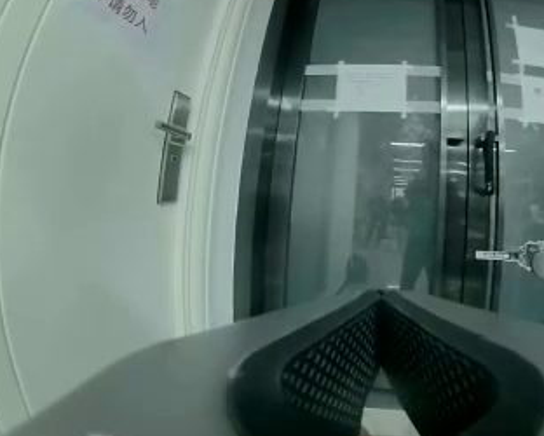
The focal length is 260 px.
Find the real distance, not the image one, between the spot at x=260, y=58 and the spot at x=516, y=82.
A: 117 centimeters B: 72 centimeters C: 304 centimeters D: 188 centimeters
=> A: 117 centimeters
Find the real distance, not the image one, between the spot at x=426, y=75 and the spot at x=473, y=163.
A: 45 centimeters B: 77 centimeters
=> A: 45 centimeters
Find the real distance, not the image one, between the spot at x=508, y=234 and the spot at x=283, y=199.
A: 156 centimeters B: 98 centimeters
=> B: 98 centimeters
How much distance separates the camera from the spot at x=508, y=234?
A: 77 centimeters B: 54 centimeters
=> A: 77 centimeters
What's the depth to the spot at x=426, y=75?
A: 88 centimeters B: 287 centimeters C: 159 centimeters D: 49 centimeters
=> A: 88 centimeters
